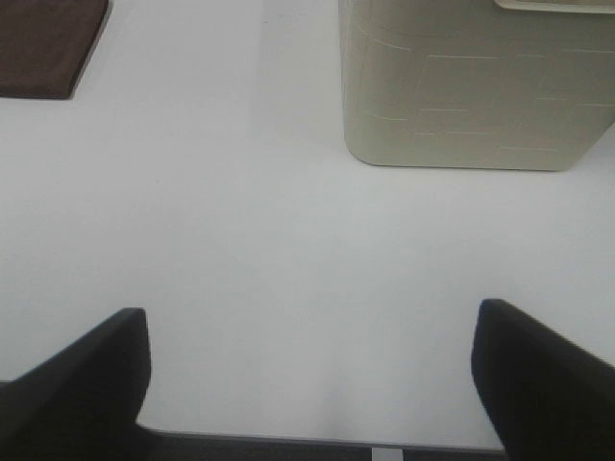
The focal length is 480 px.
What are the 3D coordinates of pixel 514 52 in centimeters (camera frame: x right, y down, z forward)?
(13.0, -10.2, 30.5)

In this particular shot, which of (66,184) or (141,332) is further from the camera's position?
(66,184)

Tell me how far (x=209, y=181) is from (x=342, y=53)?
199mm

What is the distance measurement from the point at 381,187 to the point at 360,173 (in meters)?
0.023

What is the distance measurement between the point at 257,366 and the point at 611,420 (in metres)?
0.278

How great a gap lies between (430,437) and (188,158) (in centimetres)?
28.9

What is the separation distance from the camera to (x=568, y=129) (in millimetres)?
370

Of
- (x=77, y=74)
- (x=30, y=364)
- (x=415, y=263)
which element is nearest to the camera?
(x=30, y=364)

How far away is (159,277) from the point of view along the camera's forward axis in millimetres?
362

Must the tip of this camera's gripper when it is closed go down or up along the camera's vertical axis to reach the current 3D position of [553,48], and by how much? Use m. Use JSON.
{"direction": "up", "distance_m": 0.134}

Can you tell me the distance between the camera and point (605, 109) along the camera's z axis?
34.9cm

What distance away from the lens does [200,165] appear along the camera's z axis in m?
0.422

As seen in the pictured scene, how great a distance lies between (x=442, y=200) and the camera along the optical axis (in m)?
0.410

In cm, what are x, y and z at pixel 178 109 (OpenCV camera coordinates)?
(-12.3, -9.9, 45.8)

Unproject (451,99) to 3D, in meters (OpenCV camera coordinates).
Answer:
(0.102, -0.082, 0.344)

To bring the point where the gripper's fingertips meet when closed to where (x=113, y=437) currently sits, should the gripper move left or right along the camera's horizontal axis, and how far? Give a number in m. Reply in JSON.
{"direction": "left", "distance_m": 0.040}

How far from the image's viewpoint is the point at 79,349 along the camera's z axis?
0.094 metres

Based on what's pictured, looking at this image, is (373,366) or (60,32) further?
(60,32)

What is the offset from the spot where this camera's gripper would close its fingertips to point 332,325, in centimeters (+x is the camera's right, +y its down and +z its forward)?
(1.8, 4.9, 22.5)

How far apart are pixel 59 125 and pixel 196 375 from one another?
27.0cm

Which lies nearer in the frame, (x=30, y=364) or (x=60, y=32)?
(x=30, y=364)

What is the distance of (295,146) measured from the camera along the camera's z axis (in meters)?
0.438

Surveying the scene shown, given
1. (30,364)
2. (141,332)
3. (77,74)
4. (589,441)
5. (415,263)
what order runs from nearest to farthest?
(589,441) < (141,332) < (30,364) < (415,263) < (77,74)

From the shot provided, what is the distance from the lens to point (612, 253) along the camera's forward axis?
1.268ft

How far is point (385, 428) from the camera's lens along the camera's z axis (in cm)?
30.9

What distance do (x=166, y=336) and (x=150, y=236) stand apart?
8.5 cm

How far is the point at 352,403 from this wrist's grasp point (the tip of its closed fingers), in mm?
219
